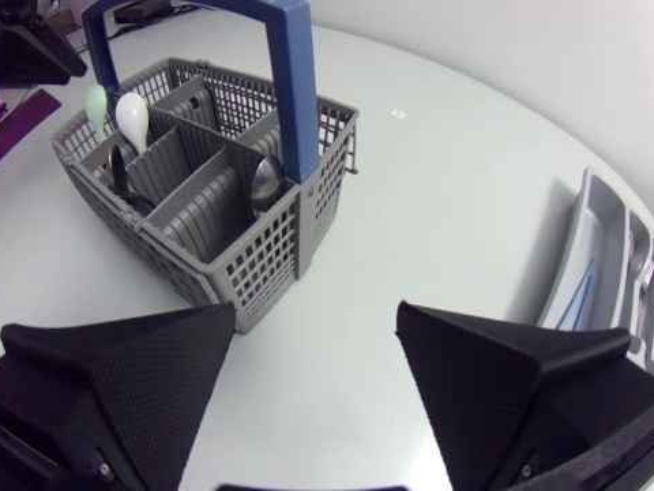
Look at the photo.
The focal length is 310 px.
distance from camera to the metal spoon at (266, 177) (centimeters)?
14.5 cm
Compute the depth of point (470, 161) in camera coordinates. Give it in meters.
0.363 m
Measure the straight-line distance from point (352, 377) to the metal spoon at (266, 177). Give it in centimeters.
15.8 cm
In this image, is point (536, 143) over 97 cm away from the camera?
no
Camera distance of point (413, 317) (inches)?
3.8 in
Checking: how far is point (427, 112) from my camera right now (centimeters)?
41.5 cm
